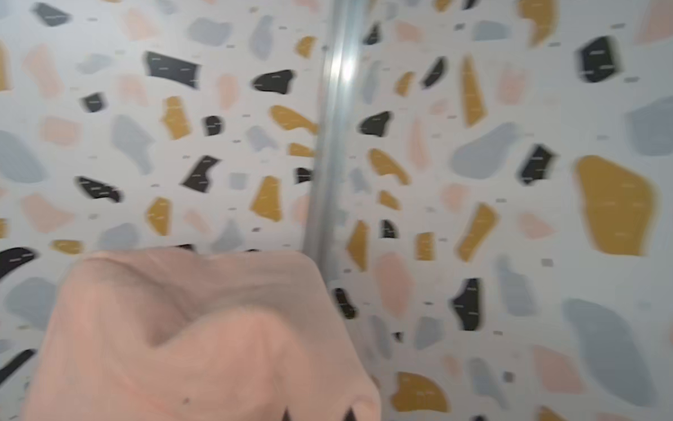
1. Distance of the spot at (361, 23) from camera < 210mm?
No.
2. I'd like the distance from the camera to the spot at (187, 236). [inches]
The spot at (187, 236) sits about 16.6in away.
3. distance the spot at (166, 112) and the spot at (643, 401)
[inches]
Around 17.0in, point to point.
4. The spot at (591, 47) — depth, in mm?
I'd estimate 249mm.
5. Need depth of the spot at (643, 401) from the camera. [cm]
Looks like 22.6cm.
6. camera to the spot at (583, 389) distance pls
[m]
Estimated at 0.251m.
